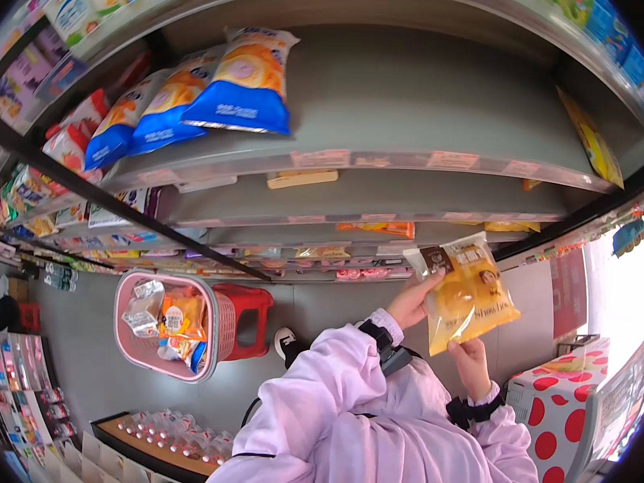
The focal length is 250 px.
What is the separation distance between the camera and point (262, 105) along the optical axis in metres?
0.210

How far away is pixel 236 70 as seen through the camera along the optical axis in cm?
18.9

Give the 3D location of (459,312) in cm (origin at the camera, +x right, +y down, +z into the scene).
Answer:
(22.0, 11.4, 34.2)

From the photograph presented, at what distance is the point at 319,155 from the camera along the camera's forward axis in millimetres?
227

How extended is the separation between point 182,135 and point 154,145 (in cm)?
4.1

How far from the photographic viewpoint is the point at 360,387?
0.910 ft

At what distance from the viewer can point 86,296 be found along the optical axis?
4.860 feet

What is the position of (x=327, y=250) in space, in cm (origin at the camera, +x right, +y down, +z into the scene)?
(1.6, 2.6, 71.3)

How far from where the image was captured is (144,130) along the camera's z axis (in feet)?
0.668

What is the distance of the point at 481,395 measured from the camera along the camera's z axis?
0.923ft

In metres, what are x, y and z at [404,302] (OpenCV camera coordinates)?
(0.138, 0.101, 0.388)

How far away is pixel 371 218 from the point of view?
1.302ft

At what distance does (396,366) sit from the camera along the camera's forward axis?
34.4 centimetres
